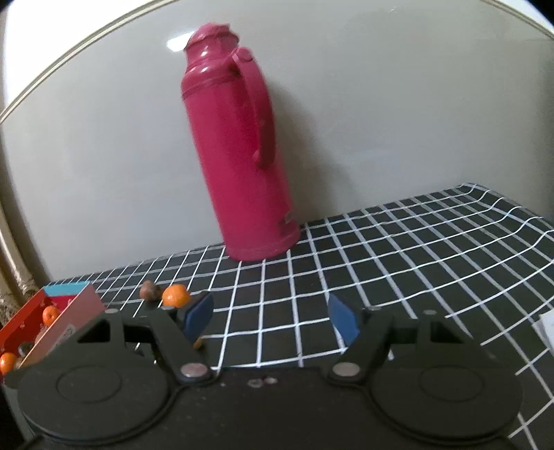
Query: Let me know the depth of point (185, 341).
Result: ~0.069 m
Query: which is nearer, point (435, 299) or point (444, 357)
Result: point (444, 357)
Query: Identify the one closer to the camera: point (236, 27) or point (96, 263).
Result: point (236, 27)
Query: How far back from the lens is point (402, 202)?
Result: ~0.461 m
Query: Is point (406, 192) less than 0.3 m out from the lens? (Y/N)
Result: N
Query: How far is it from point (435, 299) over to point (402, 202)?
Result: ~0.287 m
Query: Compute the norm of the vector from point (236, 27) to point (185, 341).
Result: ~0.519 m
